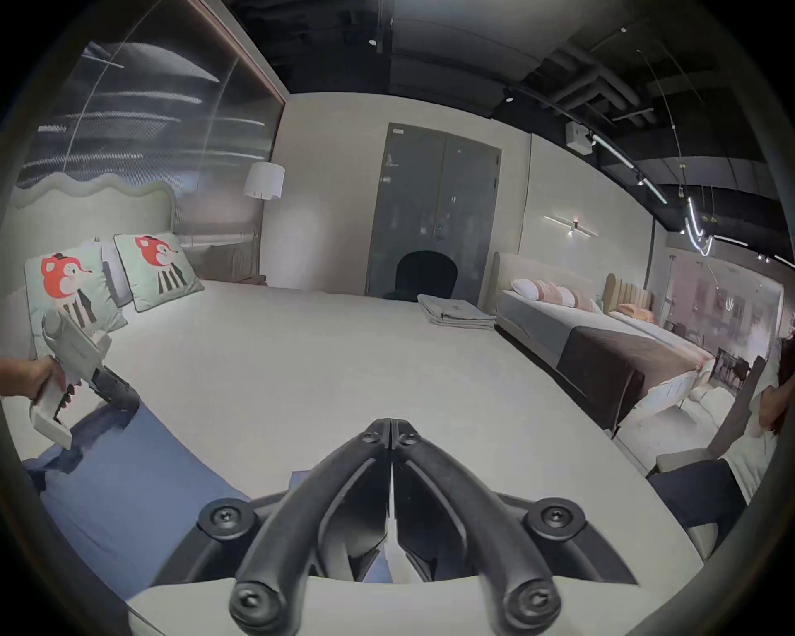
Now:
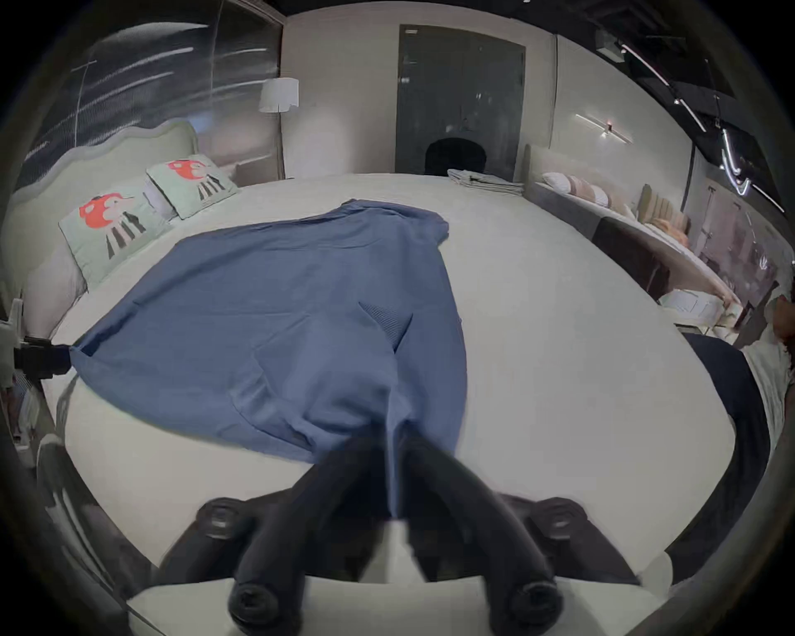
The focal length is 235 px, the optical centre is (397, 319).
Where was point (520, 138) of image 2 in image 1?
[490, 246]
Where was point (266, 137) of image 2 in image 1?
[247, 220]
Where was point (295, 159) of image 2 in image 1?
[270, 251]
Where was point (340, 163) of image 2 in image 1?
[314, 261]
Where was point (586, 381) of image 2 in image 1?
out of view
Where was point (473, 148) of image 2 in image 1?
[445, 261]
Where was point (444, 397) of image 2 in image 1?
out of view
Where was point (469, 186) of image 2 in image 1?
[440, 324]
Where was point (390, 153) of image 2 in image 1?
[363, 258]
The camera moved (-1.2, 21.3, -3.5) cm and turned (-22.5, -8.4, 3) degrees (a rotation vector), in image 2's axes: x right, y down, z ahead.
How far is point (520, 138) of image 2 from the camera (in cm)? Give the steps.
Same point in image 1: (490, 246)
Lens distortion: too large to triangulate
Depth ≈ 200.5 cm
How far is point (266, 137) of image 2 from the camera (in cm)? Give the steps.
Same point in image 1: (247, 220)
Lens distortion: too large to triangulate
Depth ≈ 177.5 cm
